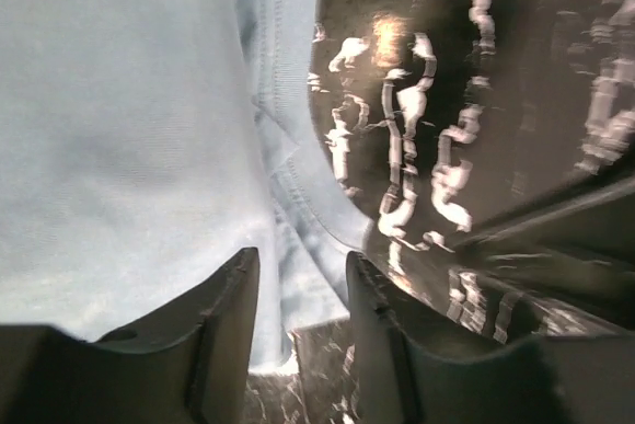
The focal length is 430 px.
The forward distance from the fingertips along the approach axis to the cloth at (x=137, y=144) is 0.071 m.
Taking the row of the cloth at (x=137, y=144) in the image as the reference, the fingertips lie below it.
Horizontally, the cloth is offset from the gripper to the left.
